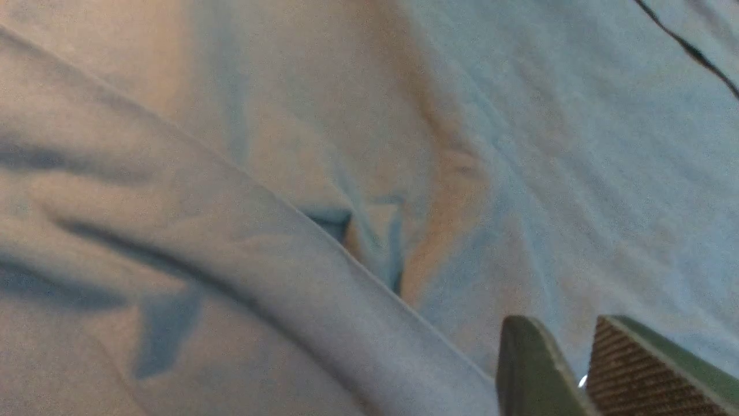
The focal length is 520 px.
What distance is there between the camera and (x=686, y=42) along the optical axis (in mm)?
304

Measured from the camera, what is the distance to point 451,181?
0.25 meters

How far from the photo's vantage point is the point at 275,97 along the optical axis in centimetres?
25.5

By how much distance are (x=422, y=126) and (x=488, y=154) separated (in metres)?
0.04

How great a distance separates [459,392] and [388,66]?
0.16 meters

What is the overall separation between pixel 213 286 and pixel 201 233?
2.4cm

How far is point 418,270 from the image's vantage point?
0.24 m

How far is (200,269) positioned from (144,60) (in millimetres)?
108

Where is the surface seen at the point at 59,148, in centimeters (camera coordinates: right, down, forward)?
(-14.3, -3.1, 23.4)

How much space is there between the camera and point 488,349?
23.6cm

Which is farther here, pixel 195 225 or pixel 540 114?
pixel 540 114

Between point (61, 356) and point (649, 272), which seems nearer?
point (61, 356)

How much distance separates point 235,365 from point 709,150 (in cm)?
26.5

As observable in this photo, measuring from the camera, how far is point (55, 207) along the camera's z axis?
22.6 centimetres

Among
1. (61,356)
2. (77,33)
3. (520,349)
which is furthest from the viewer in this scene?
(77,33)

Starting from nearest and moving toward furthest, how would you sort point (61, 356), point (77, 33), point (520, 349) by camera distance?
1. point (520, 349)
2. point (61, 356)
3. point (77, 33)

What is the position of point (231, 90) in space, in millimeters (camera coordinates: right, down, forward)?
(-72, -62, 254)

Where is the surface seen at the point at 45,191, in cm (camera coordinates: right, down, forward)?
(-14.5, -1.1, 22.7)

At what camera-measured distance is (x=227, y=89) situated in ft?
0.83

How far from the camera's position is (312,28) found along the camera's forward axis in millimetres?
271

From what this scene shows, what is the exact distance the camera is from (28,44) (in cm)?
24.8

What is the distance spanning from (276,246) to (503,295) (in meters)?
0.11

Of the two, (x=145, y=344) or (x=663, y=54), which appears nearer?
(x=145, y=344)
